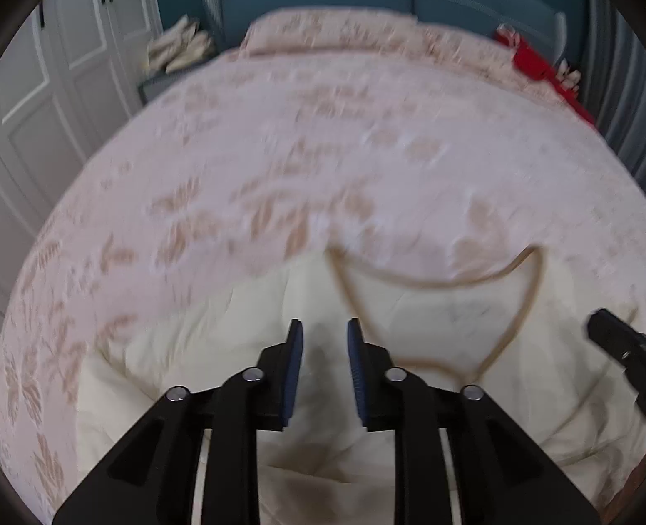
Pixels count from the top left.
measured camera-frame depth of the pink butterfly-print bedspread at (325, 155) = 26.3 cm
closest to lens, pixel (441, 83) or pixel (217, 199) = pixel (217, 199)
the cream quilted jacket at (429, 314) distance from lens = 16.3 cm
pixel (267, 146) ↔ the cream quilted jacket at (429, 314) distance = 25.0 cm
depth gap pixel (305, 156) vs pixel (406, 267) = 7.9 cm
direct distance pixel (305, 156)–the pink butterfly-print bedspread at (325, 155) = 2.1 cm
